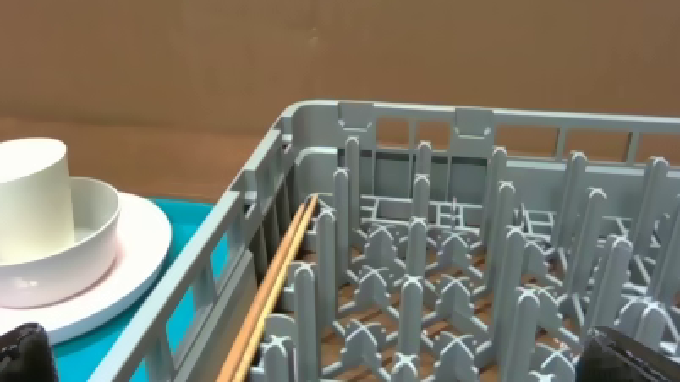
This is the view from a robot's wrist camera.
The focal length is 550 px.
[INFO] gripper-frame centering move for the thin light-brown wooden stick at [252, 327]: left 3.7 centimeters, then down 15.8 centimeters
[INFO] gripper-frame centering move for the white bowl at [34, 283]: left 18.3 centimeters, then down 15.3 centimeters
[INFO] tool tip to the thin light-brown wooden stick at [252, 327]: 24.3 centimeters
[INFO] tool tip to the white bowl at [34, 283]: 32.1 centimeters
